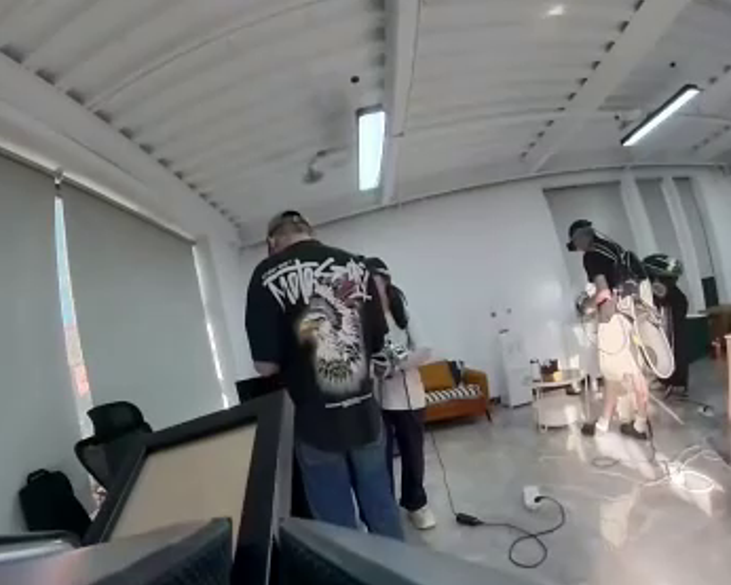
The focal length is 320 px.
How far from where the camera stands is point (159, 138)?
2.052 meters

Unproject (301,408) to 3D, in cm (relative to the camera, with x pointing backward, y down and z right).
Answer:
(-96.6, 36.9, -19.3)

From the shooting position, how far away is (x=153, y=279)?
228.1cm

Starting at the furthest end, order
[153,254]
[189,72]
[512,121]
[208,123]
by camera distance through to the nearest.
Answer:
[512,121] → [153,254] → [208,123] → [189,72]

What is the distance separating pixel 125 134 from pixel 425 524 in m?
3.266

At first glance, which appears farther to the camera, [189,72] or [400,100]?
[400,100]

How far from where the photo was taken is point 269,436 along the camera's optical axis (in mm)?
125

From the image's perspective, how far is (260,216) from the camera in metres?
4.024

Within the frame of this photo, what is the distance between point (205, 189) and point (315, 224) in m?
1.627

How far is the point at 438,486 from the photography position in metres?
2.131

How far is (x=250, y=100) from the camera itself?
2.130m

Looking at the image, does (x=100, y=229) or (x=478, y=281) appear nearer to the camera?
(x=100, y=229)

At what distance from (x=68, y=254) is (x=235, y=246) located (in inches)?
105.40

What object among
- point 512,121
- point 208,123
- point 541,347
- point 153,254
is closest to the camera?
point 208,123

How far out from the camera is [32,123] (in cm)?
108.9

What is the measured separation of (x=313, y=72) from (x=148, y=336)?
2263 mm

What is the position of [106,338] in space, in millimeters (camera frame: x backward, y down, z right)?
(-1556, 230, -1599)

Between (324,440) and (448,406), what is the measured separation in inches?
109.38

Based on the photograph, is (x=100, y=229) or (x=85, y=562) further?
(x=100, y=229)

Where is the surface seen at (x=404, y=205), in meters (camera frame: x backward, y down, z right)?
(-4.355, -1.113, 0.521)

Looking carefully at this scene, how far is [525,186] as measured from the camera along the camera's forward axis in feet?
14.180

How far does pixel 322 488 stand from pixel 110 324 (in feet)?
5.724

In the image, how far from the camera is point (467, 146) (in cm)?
367.4
